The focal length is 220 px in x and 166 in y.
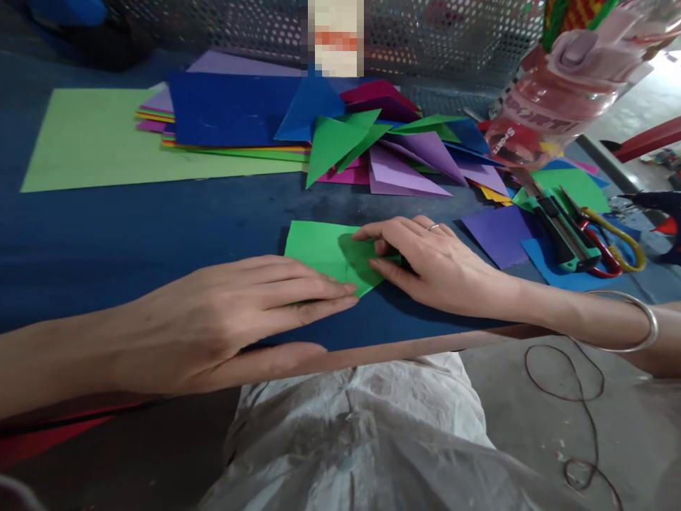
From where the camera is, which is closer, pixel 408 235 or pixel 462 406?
pixel 408 235

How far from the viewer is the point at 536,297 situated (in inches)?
5.26

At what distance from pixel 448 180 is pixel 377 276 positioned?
198 mm

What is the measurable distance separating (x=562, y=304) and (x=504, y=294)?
0.144 ft

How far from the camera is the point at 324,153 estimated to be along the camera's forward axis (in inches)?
10.05

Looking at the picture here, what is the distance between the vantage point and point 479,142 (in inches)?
10.59

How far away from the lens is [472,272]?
0.476 ft

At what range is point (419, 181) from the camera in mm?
248

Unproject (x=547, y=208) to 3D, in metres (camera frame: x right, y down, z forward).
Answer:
(0.242, -0.075, 0.213)

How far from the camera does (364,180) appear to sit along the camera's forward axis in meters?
0.263

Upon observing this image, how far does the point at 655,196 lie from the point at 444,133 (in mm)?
293

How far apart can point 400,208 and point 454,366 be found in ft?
1.437

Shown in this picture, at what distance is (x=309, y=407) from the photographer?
12.90 inches

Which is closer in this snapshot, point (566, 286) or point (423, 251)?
point (423, 251)

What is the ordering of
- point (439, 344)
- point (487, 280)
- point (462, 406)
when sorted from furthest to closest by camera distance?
point (462, 406) > point (439, 344) > point (487, 280)

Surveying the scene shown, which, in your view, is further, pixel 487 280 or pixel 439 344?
pixel 439 344

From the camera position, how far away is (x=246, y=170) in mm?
271

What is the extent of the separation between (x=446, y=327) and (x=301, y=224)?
179 millimetres

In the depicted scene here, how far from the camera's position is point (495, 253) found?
0.208 m

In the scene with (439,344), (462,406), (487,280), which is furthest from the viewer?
(462,406)

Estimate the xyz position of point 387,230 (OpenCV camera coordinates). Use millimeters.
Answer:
(39, -26, 174)

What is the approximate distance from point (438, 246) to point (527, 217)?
0.176 m

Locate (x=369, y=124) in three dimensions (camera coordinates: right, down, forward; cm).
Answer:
(3.2, -18.9, 24.0)
